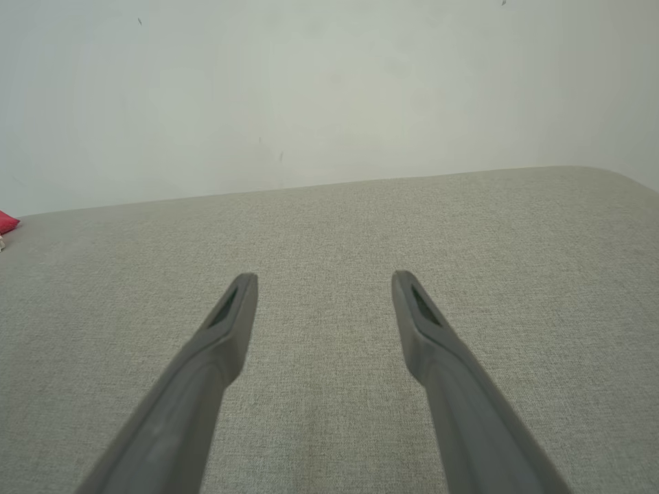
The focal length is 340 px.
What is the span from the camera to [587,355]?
20.4 centimetres

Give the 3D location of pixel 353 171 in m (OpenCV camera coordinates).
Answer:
(0.047, -0.147, 0.655)

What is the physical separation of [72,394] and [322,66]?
55.1 centimetres

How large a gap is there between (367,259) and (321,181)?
1.314ft

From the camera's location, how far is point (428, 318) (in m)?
0.09

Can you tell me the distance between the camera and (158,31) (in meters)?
0.54

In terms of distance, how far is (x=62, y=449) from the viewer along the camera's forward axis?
19.8cm

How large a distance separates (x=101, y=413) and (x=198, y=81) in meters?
0.55

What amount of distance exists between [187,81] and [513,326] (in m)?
0.62

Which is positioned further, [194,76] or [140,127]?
[140,127]

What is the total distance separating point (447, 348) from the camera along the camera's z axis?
0.08 meters

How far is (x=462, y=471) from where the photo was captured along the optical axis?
0.197 ft

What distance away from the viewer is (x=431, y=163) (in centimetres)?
63.8

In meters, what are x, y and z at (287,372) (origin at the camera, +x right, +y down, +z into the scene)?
(-0.027, 0.081, 0.217)

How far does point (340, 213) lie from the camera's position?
0.38 metres

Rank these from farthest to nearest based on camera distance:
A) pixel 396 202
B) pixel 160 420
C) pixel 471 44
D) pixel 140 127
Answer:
pixel 140 127 → pixel 471 44 → pixel 396 202 → pixel 160 420

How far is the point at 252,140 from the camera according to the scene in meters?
0.63

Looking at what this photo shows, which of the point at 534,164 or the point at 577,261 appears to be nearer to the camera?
the point at 577,261

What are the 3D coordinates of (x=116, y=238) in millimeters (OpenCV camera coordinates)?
(-250, -10, 390)

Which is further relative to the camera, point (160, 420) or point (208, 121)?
point (208, 121)

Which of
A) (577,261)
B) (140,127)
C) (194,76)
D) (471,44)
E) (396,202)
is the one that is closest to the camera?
(577,261)

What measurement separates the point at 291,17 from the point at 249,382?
0.55 meters

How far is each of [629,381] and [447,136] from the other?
20.05 inches
